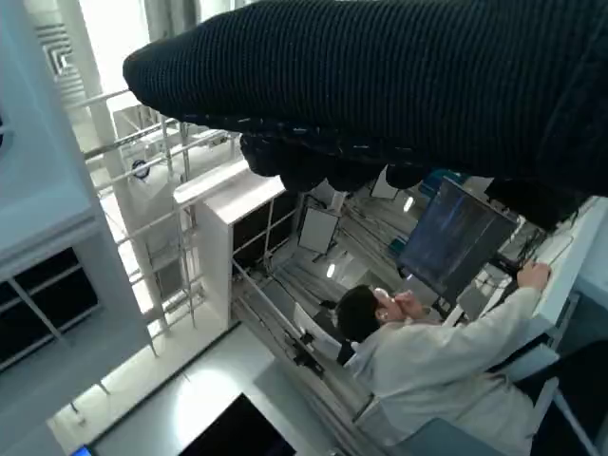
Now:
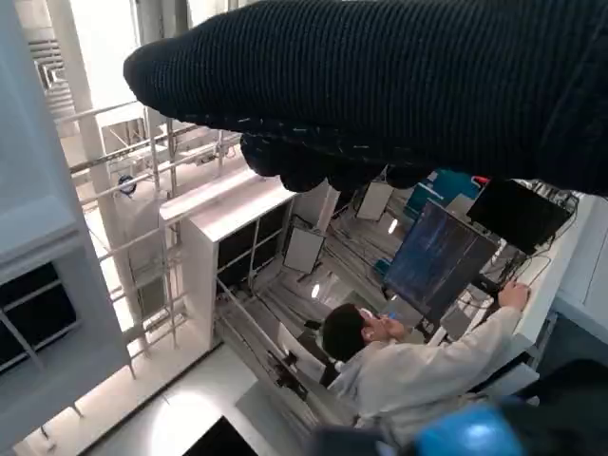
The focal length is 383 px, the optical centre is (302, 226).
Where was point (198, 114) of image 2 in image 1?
on the gripper
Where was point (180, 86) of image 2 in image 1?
on the gripper
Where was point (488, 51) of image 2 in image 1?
on the gripper
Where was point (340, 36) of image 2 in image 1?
moved
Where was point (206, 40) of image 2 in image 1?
on the gripper
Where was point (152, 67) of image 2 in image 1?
on the gripper
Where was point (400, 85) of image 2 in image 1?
on the gripper
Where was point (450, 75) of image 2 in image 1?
on the gripper
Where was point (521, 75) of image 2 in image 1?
on the gripper
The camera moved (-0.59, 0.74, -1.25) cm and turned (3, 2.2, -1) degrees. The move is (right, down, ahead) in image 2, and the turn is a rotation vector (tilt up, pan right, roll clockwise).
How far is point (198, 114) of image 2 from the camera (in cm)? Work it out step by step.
Same point in image 1: it moves with the camera, so can't triangulate
Estimated depth ≈ 8.6 cm
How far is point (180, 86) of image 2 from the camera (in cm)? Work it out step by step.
Same point in image 1: it moves with the camera, so can't triangulate
Estimated depth ≈ 8.3 cm
